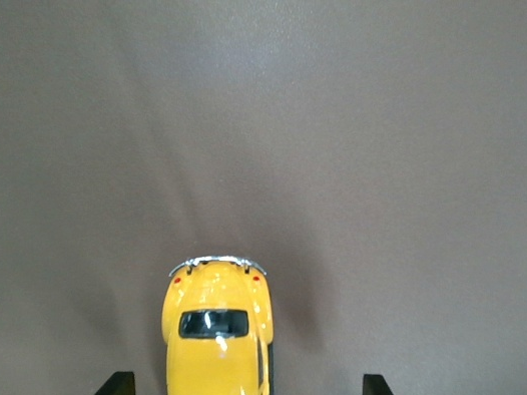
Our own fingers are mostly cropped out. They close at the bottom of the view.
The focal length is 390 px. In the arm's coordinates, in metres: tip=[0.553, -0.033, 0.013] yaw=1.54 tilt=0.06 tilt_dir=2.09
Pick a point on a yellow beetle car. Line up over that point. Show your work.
Yellow beetle car: at (216, 311)
Where the gripper would land: (252, 383)
Error right in the image ≈ -0.013 m
Error up in the image ≈ 0.037 m
Image right, in the arm's axes = (cos(yaw), sin(yaw)) = (cos(1.54), sin(1.54)) = (0.031, 1.000)
Image up, in the arm's axes = (-sin(yaw), cos(yaw)) = (-1.000, 0.031)
Move = error right × image right + error up × image up = -0.013 × (0.031, 1.000) + 0.037 × (-1.000, 0.031) = (-0.037, -0.012) m
New position = tip + move = (0.553, -0.033) + (-0.037, -0.012) = (0.516, -0.045) m
Length of the move = √((-0.037)² + (-0.012)²) = 0.039 m
Already lined up (within 0.02 m)? 0.039 ≥ 0.02, so no
